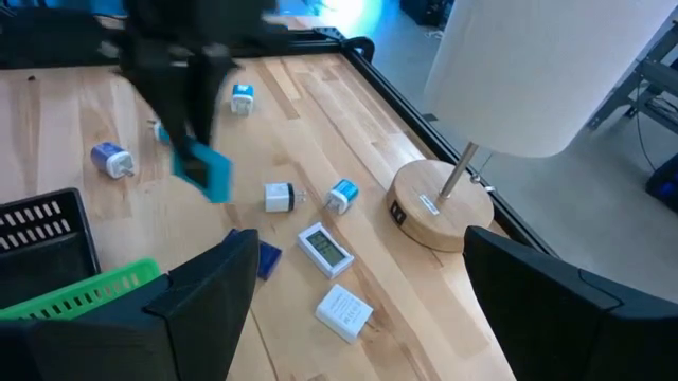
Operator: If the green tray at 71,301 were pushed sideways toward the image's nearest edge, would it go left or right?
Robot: left
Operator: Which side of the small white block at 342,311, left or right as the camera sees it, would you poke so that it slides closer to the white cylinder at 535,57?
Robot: left
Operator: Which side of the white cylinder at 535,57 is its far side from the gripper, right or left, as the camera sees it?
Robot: right
